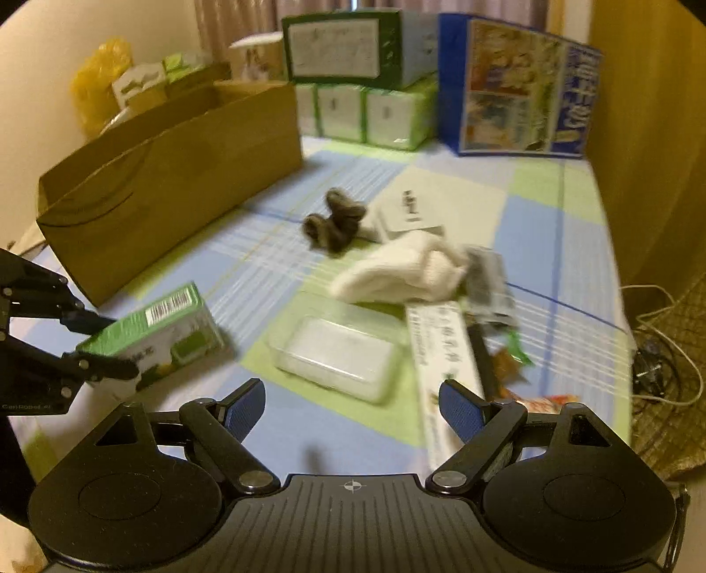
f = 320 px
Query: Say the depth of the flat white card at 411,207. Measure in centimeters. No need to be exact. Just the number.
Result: 31
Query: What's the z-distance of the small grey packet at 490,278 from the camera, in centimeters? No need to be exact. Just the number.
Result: 26
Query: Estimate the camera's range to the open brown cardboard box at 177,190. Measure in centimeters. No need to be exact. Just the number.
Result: 31
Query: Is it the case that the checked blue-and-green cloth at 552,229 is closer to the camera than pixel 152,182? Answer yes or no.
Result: No.
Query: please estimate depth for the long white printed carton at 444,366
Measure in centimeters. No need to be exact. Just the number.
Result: 20
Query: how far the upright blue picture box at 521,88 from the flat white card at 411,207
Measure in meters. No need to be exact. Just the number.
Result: 0.31
